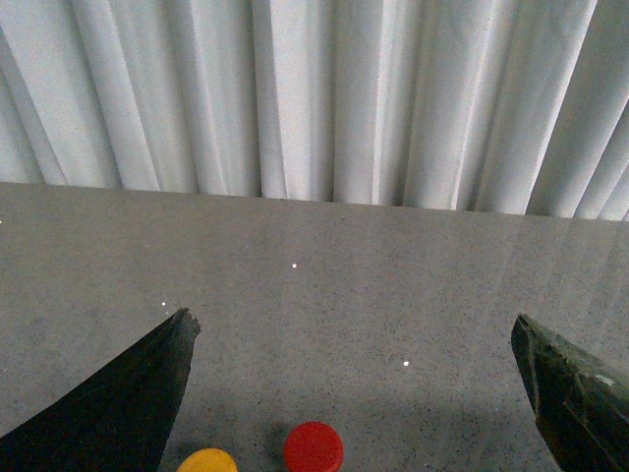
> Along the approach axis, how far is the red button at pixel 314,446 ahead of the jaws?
The along-axis distance from the fingertips to the red button at pixel 314,446 works out to 70 mm.
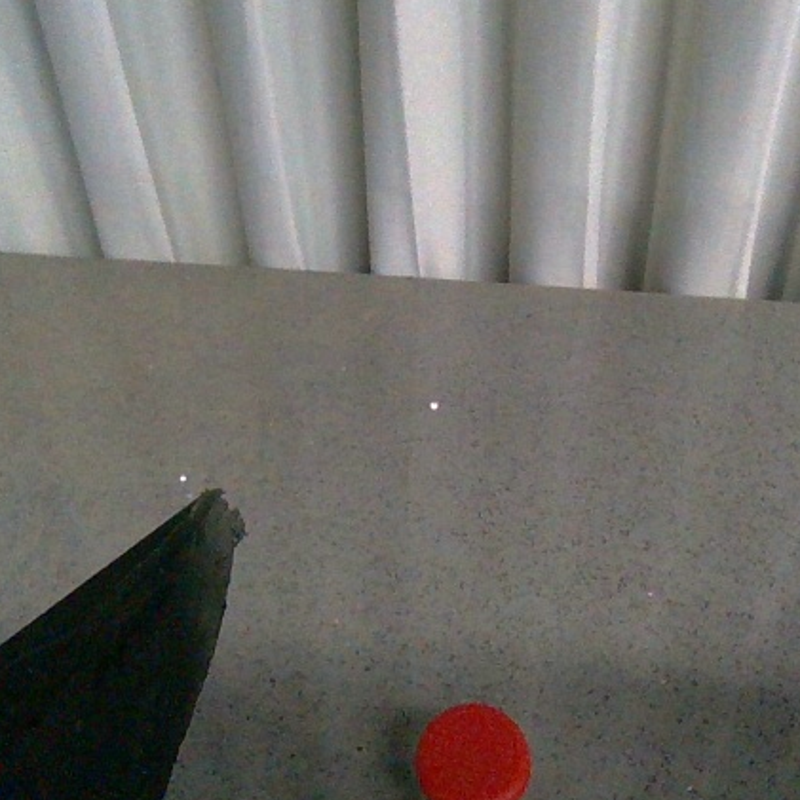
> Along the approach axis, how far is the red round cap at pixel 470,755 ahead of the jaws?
The along-axis distance from the fingertips to the red round cap at pixel 470,755 works out to 71 mm.
